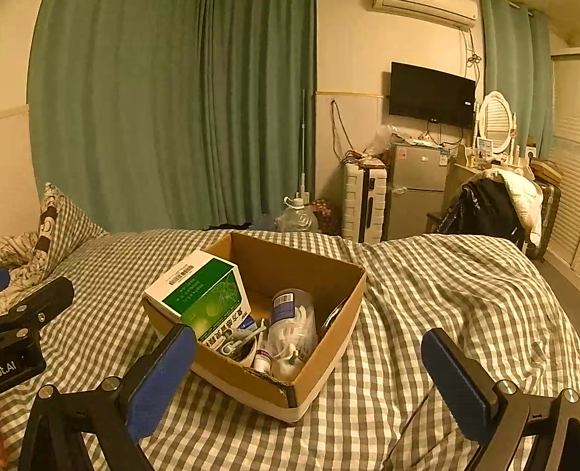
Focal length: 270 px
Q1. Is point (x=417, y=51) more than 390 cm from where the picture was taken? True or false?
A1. false

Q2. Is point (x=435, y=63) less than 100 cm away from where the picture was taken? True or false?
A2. false

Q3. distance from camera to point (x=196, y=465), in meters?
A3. 0.189 m or so.

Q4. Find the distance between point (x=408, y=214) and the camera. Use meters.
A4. 1.734 m or so.

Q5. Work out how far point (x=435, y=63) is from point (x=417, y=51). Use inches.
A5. They're about 6.7 in apart.

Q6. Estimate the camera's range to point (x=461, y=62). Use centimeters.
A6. Roughly 154.7 cm from the viewpoint.

